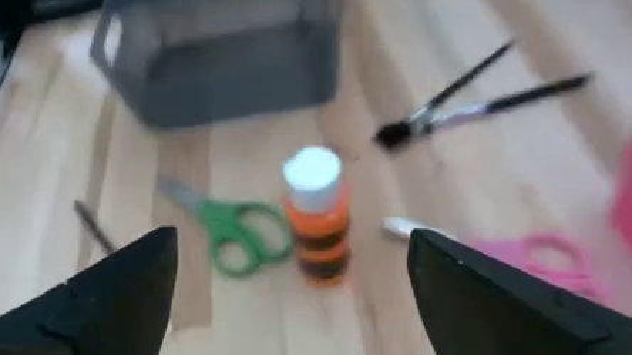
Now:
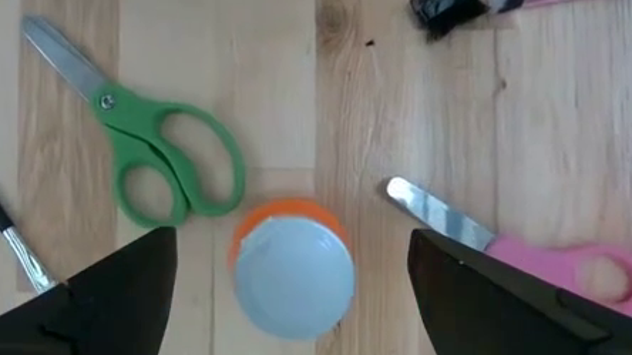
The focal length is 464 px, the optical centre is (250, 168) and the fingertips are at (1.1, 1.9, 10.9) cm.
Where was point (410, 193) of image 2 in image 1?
[399, 221]
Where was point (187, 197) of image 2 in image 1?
[258, 253]
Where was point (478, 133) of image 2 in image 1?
[433, 192]
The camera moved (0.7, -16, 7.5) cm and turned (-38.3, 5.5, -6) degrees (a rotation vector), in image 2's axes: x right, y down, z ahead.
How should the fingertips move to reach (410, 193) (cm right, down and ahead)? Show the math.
Match in image 1: (399, 221)
Lens distortion: small
Without the rotation = (399, 221) rotated by (38.3, -5.5, 6) degrees = (380, -99)
Shift in y = -99 - 193 = -292 px
Pixels from centre = -99 - 168 = -267 px
Depth = (focal length × move down - pixels from centre × move ahead) / shift = (464 × (-16) - (-267) × 7.5) / (-292) = (-7424 - (-2002.5)) / (-292) = -5421.5 / (-292) = 18.6 cm
Right of the camera = (x - centre x) × depth / focal length = (410 - 250) × 18.6 / 464 = 6.4 cm
Down from the camera = (y - centre y) × depth / focal length = (193 - 168) × 18.6 / 464 = 1.0 cm
From the fingertips = (right, down, depth) - fingertips = (6.4, 1.0, 18.6) - (1.1, 1.9, 10.9) = (5.3, -0.9, 7.7) cm
Between the fingers? no
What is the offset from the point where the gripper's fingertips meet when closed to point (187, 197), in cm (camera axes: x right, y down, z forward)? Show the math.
Match in image 1: (258, 253)
Lens distortion: small
Without the rotation = (258, 253) rotated by (38.3, -5.5, 6) degrees = (218, -80)
Shift in y = -80 - 197 = -277 px
Pixels from centre = -80 - 168 = -248 px
Depth = (focal length × move down - pixels from centre × move ahead) / shift = (464 × (-16) - (-248) × 7.5) / (-277) = (-7424 - (-1860)) / (-277) = -5564 / (-277) = 20.1 cm
Right of the camera = (x - centre x) × depth / focal length = (187 - 250) × 20.1 / 464 = -2.7 cm
Down from the camera = (y - centre y) × depth / focal length = (197 - 168) × 20.1 / 464 = 1.3 cm
From the fingertips = (right, down, depth) - fingertips = (-2.7, 1.3, 20.1) - (1.1, 1.9, 10.9) = (-3.8, -0.6, 9.2) cm
Between the fingers? no
